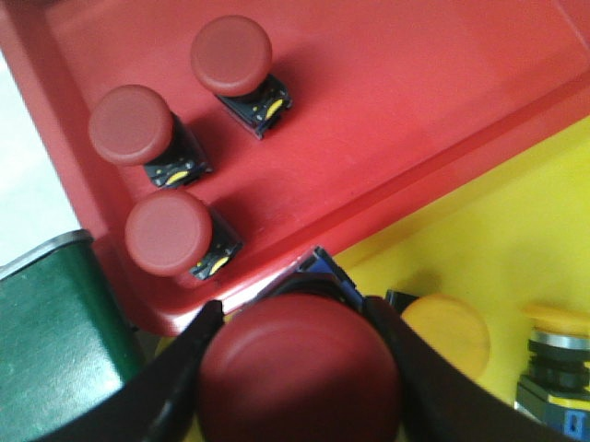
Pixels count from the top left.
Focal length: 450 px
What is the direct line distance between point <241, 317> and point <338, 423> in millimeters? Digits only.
25

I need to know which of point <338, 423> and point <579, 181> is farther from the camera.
point <579, 181>

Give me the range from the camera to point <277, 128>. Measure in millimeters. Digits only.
281

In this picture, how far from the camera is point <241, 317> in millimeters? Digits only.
84

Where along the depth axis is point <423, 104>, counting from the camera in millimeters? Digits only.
275

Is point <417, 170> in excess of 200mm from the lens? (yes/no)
yes

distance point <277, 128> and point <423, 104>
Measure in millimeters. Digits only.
89

